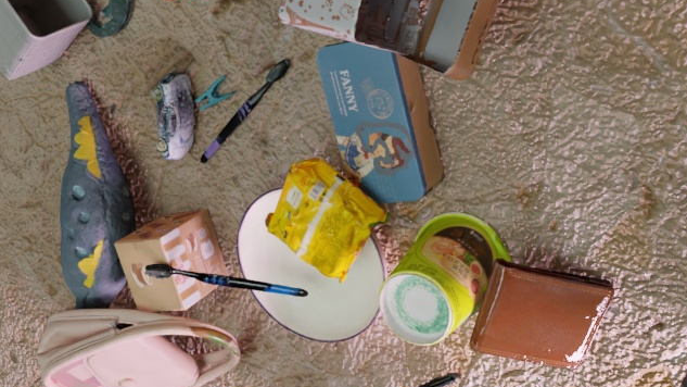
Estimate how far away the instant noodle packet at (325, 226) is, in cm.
103.0
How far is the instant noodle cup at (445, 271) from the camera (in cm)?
100.3
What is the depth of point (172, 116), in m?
1.128
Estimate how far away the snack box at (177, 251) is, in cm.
119.8
